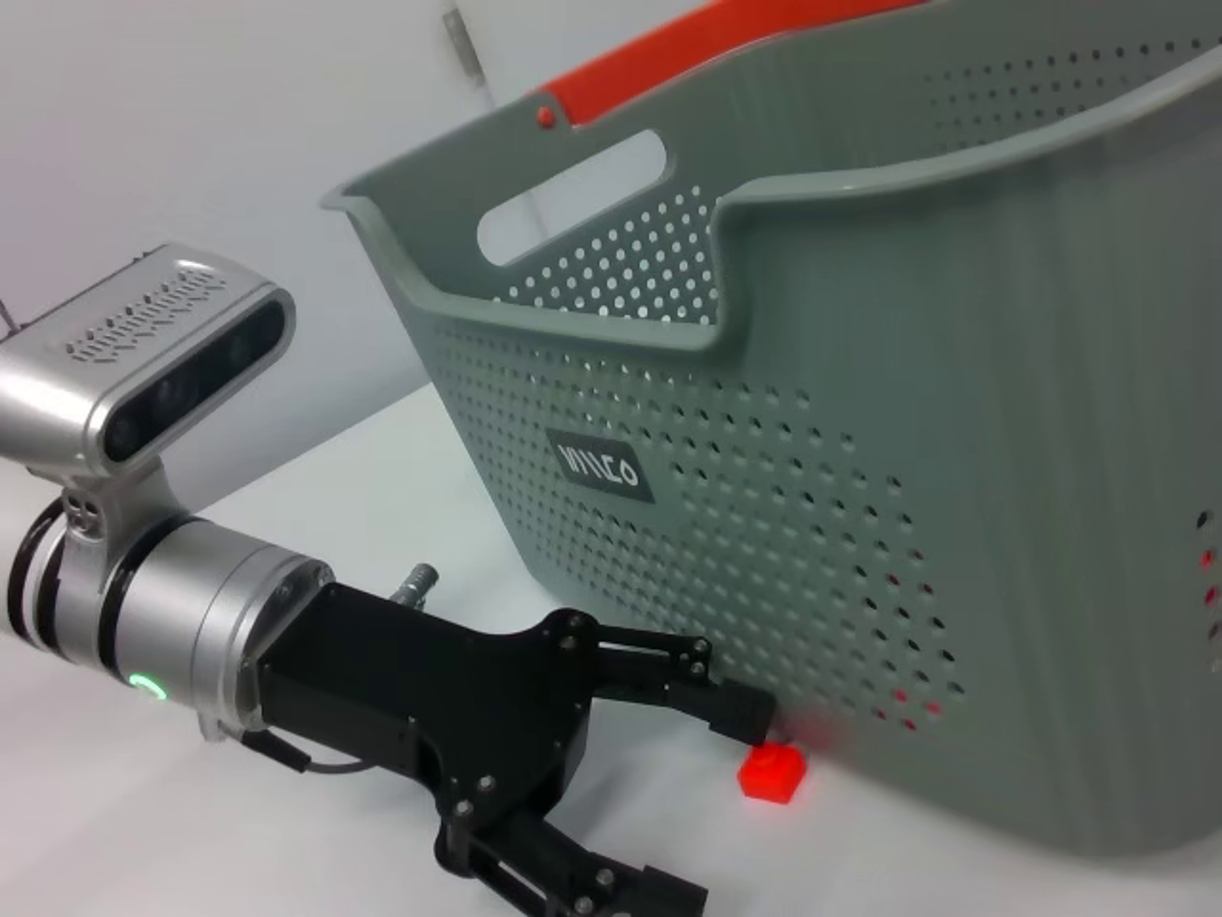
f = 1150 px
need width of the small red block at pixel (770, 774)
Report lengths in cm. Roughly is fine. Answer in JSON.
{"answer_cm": 2}
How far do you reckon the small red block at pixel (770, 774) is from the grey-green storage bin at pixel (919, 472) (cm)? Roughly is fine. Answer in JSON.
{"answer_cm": 15}
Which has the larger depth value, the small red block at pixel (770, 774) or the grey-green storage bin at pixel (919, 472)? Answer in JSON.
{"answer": "small red block"}
